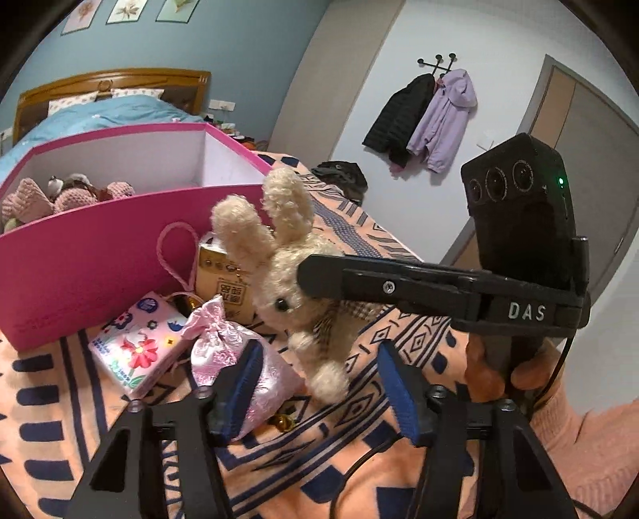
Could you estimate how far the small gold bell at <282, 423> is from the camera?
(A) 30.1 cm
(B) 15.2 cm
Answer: B
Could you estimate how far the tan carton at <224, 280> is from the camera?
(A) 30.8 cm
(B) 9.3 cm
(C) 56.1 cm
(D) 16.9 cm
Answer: D
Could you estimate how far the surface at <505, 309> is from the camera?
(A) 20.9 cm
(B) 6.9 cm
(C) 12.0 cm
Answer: B
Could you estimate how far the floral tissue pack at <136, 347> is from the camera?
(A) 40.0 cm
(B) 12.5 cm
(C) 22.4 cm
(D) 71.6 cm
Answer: B
